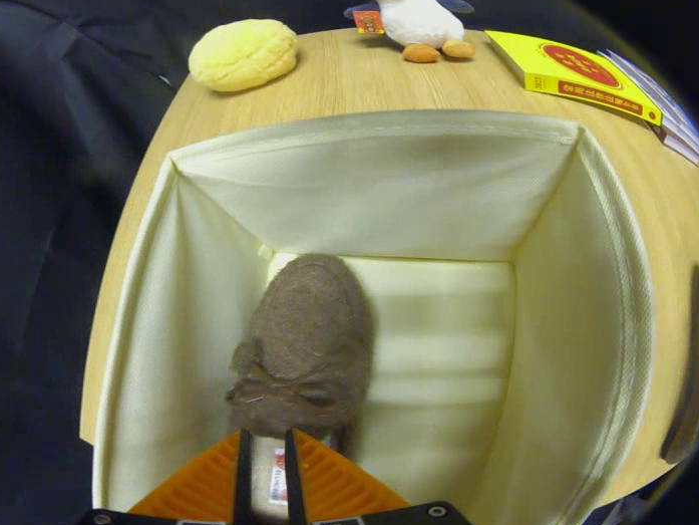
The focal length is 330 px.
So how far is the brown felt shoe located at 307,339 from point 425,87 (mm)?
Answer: 372 millimetres
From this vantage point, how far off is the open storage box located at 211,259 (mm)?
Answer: 180 millimetres
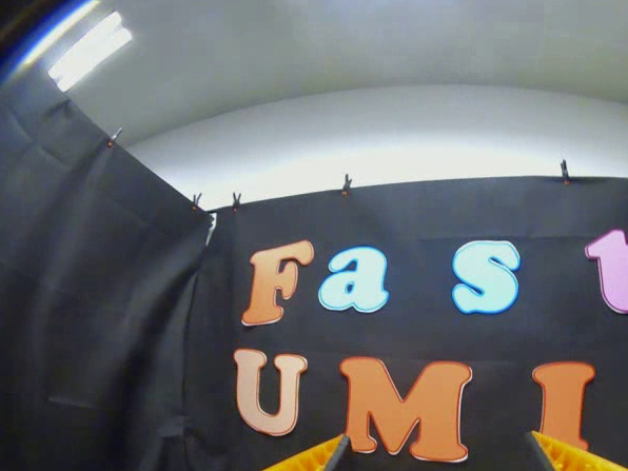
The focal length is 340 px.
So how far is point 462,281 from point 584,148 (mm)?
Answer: 1017 millimetres
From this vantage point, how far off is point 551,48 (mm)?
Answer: 1309 millimetres
